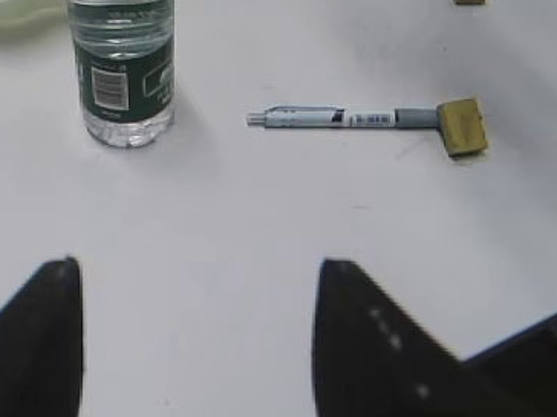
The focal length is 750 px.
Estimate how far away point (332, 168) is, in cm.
45.3
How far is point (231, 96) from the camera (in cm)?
49.4
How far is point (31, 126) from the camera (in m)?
0.475
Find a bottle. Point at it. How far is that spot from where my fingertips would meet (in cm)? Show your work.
Where the fingertips would meet: pixel (193, 307), depth ≈ 12.0 cm
Bottle: pixel (120, 0), depth ≈ 38.6 cm
Forward = object depth - fingertip depth = 38.6 - 12.0 = 26.6 cm
Right of the fingertips ≈ -3.3 cm
Down from the fingertips ≈ -8.8 cm
Distance = √(forward² + right² + down²) = √(26.6² + (-3.3)² + (-8.8)²) = 28.2 cm
